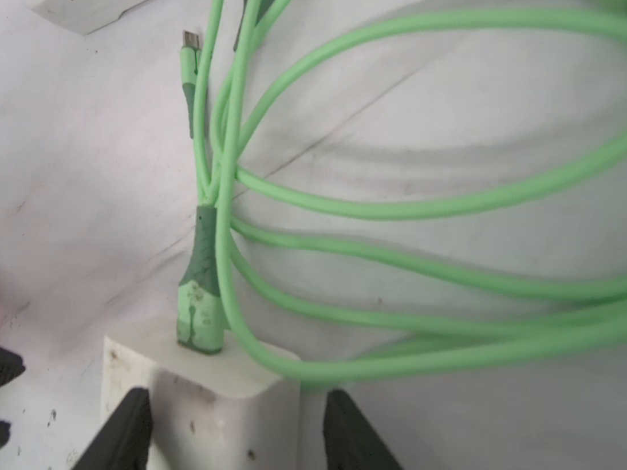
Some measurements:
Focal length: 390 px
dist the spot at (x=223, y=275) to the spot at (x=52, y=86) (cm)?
Around 16.5 centimetres.
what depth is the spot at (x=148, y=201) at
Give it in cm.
The spot at (x=148, y=201) sits about 14.3 centimetres away.
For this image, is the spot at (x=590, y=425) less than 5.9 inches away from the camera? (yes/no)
Yes.
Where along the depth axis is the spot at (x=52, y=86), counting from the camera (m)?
The depth is 0.177 metres.
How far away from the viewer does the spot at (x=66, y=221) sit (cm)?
It's 16.8 centimetres away.
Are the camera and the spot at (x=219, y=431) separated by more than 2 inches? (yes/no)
Yes.
